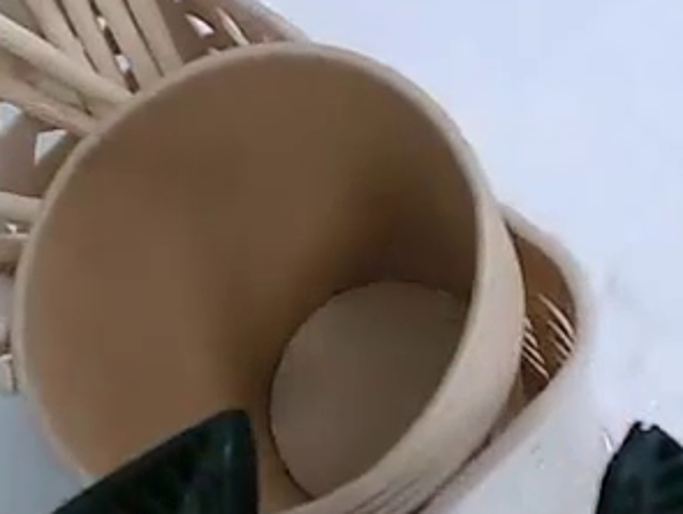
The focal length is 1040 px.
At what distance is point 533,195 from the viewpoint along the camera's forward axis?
333mm

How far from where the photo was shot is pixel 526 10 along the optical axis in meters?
0.357

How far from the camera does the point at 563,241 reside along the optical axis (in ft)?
1.067

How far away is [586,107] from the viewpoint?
33.9cm

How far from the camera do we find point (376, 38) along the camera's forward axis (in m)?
0.370

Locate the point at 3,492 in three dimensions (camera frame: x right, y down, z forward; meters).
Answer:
(-0.114, 0.079, 0.349)

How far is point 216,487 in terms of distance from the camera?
12.2cm

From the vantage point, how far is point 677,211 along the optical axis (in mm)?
319

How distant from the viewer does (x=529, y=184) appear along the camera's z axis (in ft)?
1.100

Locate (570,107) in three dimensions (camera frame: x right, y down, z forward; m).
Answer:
(0.074, -0.048, 0.340)

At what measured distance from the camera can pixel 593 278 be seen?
0.319 metres
